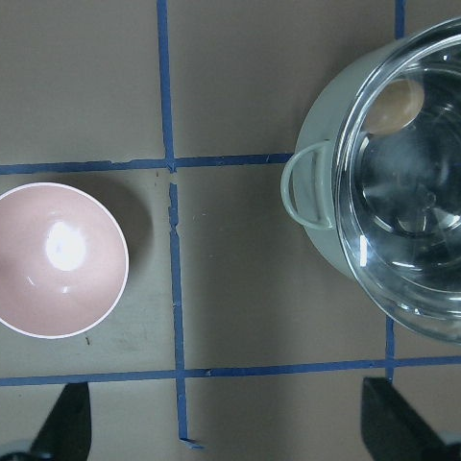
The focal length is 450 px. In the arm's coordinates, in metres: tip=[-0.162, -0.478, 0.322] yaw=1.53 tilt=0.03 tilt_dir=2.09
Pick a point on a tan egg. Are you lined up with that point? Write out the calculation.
Tan egg: at (400, 101)
Where the gripper would land: (194, 255)
Gap right in the image ≈ 0.179 m
Gap up in the image ≈ 0.145 m
Image right, in the arm's axes = (cos(yaw), sin(yaw)) = (cos(1.53), sin(1.53)) = (0.041, 0.999)
Image up, in the arm's axes = (-sin(yaw), cos(yaw)) = (-0.999, 0.041)
Move = gap right × image right + gap up × image up = 0.179 × (0.041, 0.999) + 0.145 × (-0.999, 0.041) = (-0.138, 0.185) m
New position = tip + move = (-0.162, -0.478) + (-0.138, 0.185) = (-0.300, -0.293) m
Distance to move = √((-0.138)² + 0.185²) = 0.231 m
Lined up (within 0.02 m)? 0.231 ≥ 0.02, so no
